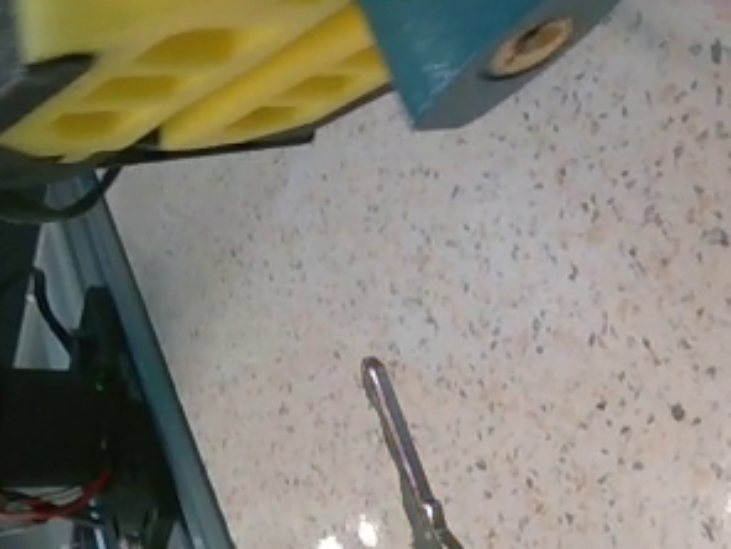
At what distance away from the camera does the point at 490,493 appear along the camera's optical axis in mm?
247

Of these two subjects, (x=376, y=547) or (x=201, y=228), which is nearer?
(x=376, y=547)

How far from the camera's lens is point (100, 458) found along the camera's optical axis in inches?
19.98

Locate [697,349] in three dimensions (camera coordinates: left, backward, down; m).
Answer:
(-0.067, -0.190, 0.015)

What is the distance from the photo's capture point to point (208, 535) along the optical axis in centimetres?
42.2

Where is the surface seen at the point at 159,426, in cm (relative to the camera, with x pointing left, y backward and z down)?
(10.1, -49.3, 7.6)

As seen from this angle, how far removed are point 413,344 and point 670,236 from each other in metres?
0.10

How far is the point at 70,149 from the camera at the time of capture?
11.4 cm

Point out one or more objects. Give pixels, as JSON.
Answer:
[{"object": "key", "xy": [413, 495]}]

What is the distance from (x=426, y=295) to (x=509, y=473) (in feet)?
0.21

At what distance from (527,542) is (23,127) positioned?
172 millimetres

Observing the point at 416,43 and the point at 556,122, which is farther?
the point at 556,122

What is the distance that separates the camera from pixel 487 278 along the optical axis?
0.26 metres

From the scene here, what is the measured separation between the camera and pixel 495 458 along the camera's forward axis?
24.6 centimetres

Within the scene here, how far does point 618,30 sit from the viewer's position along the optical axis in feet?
0.72

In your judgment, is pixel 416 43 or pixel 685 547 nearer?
pixel 416 43

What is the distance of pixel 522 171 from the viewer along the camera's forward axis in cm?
24.8

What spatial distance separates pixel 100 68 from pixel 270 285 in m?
0.30
